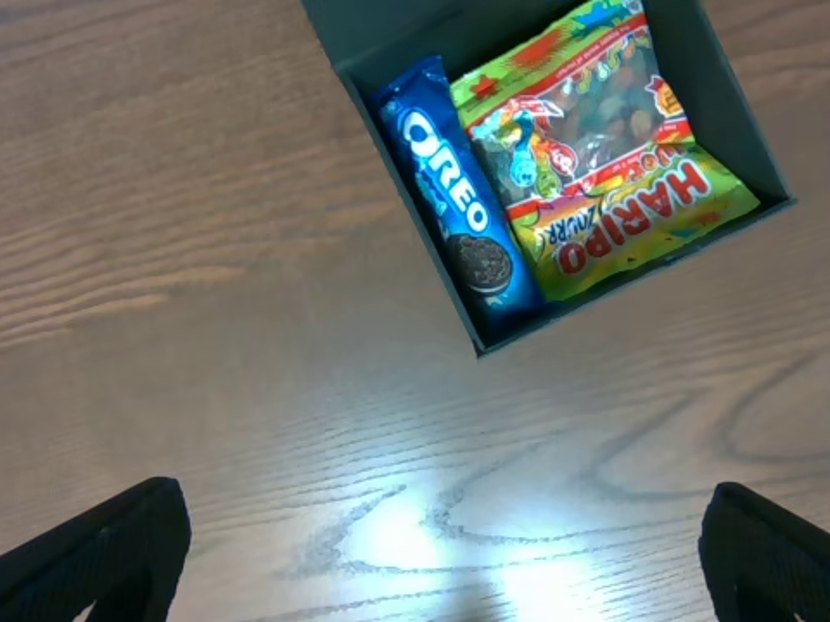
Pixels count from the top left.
Query: How far is the box at (379,33) beyond where the jaws currently end, along the gripper axis (inches)?
Result: 10.6 inches
Query: To get the tool pointing straight at the box at (379,33), which way do I go and by how much (inches)?
Result: 1.3 inches left and 2.9 inches up
